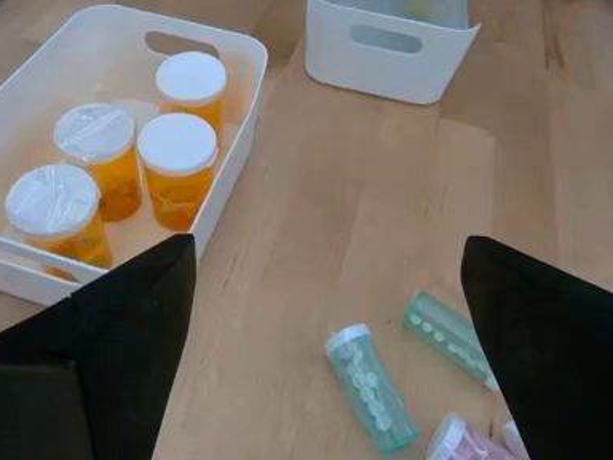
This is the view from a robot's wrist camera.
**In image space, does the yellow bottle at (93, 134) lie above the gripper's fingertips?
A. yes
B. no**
A

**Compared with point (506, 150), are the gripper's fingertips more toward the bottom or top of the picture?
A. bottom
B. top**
A

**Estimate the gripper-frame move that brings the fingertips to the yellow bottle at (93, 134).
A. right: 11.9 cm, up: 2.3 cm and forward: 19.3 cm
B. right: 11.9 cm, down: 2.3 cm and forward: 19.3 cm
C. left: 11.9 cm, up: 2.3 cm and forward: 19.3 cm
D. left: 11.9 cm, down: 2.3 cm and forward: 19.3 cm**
D

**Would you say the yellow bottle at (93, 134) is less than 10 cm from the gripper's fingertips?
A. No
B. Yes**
A

